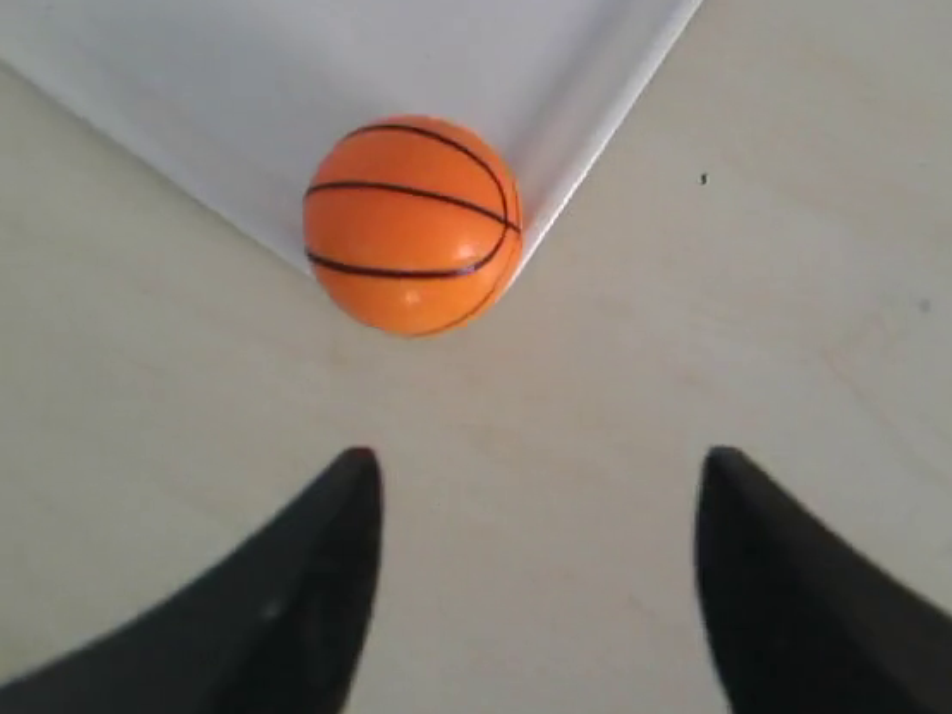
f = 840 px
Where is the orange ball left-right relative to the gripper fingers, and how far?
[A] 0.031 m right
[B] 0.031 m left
[B]

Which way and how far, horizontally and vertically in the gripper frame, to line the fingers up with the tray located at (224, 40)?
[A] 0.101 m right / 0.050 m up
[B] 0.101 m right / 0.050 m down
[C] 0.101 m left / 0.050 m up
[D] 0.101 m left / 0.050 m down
[C]

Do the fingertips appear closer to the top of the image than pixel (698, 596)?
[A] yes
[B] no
[A]

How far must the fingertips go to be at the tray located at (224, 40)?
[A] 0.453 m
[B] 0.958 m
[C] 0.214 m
[C]

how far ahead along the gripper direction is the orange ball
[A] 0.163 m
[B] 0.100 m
[B]

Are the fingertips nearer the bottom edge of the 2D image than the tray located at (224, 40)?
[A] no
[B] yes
[B]

